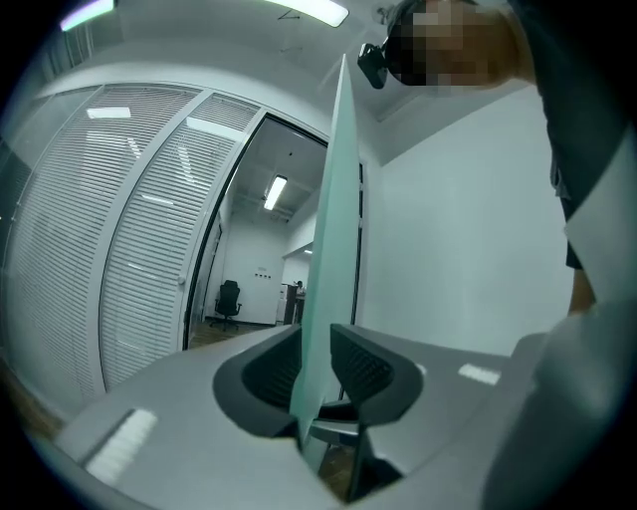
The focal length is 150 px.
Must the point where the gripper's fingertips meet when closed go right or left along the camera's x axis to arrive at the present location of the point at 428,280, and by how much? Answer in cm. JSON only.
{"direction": "right", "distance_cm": 62.8}

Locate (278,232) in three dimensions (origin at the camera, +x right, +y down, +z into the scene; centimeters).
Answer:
(-109.0, -55.7, 398.9)

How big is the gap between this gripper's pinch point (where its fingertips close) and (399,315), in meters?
0.946

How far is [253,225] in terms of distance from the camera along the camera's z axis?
3644 millimetres

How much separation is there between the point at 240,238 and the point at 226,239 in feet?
1.095

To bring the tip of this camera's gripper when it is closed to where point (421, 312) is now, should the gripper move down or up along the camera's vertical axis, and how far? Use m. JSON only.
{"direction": "down", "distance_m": 0.286}

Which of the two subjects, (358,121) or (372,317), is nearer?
(372,317)

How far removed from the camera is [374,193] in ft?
3.728

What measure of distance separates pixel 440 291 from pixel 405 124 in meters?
1.921

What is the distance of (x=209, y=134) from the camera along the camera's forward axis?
575 millimetres

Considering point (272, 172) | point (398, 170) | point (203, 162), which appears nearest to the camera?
point (203, 162)

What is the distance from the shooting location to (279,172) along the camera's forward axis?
276.2 centimetres

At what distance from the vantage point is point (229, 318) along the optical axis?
114.79 inches

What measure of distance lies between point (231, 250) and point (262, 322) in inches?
73.98

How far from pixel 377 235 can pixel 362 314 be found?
0.558 metres

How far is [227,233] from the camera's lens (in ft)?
10.664

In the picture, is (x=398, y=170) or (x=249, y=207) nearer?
(x=398, y=170)

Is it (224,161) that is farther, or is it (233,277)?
(233,277)

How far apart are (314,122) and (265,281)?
3398mm

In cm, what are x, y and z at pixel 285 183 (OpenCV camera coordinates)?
(-51.3, -107.4, 218.1)

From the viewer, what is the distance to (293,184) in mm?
3055

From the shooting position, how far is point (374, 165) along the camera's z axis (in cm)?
125.2

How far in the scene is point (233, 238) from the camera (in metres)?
3.326

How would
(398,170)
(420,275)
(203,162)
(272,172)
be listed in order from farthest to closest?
(272,172)
(398,170)
(420,275)
(203,162)

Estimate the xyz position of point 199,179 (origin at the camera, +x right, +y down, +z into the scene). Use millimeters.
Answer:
(-539, -333, 539)

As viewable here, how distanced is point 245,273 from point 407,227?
341.7 cm

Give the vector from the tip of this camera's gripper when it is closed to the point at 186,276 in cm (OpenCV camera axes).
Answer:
(-51.5, 3.7, 35.8)
